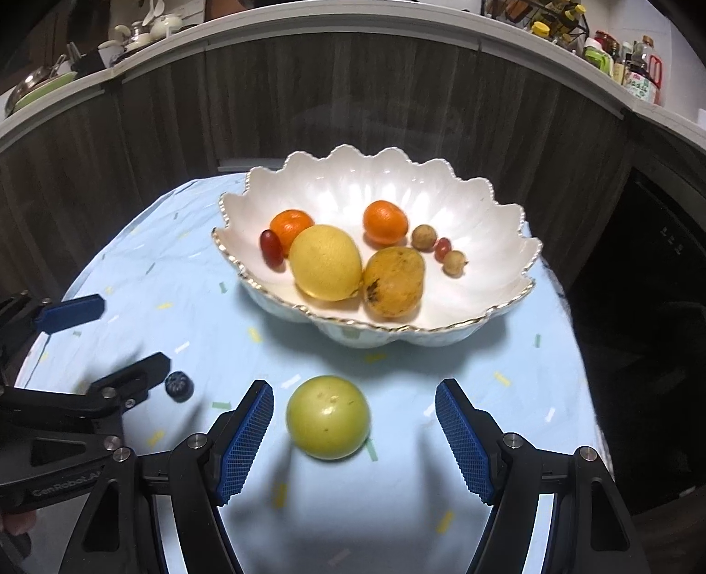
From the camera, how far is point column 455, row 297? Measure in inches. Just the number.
9.4

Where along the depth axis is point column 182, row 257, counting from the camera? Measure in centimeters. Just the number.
26.8

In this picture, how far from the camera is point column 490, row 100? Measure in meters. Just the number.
0.425

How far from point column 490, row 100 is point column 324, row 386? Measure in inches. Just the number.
23.0

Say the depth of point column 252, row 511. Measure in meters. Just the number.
0.117

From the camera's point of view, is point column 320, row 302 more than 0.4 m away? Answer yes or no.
No.

